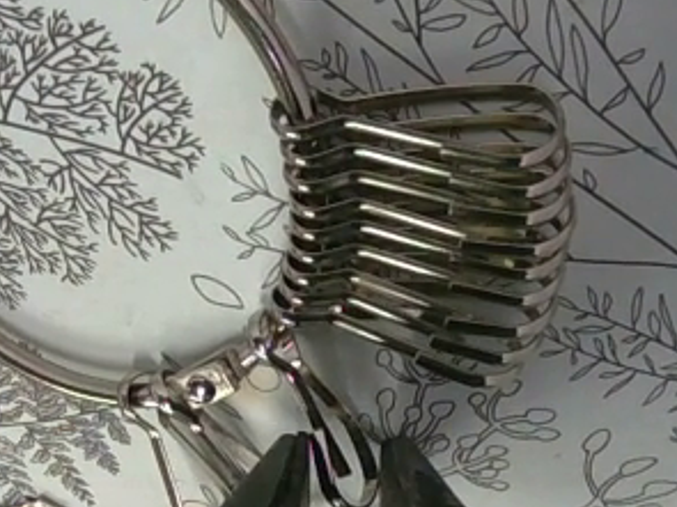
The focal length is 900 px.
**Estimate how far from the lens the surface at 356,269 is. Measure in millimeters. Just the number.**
131

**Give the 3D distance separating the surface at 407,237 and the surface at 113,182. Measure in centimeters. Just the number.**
4.8

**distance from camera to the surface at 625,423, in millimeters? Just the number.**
135

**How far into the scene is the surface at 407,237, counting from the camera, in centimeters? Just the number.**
12.6

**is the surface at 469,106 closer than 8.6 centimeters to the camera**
nope

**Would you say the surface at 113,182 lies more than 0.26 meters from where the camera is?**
nope

